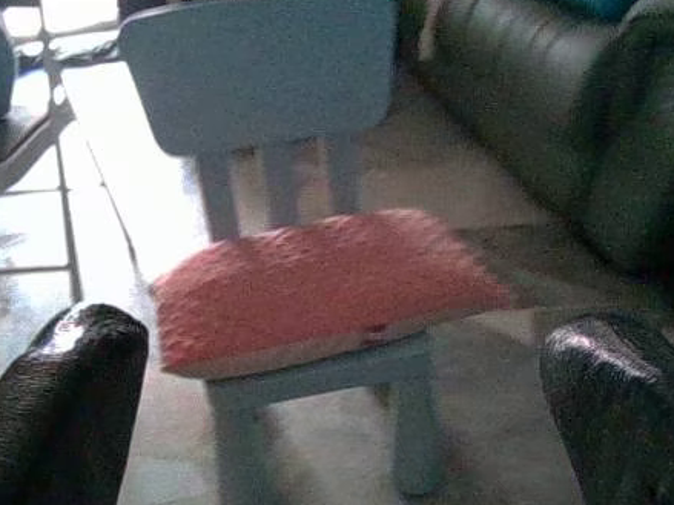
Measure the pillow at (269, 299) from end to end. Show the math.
True size ≈ 40.1 cm
Endpoints: (159, 324), (472, 256)
Apparent size = sqrt((472 - 159)^2 + (324 - 256)^2) = 320 px
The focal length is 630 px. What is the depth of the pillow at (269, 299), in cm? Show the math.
Distance = focal length * true size / apparent size = 630 * 40.1 / 320 = 78.9 cm
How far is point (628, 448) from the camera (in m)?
0.078
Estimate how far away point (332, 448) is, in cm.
99.8
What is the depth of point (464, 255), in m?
0.806
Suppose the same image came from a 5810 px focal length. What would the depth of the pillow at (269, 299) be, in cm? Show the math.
Distance = focal length * true size / apparent size = 5810 * 40.1 / 320 = 728.1 cm
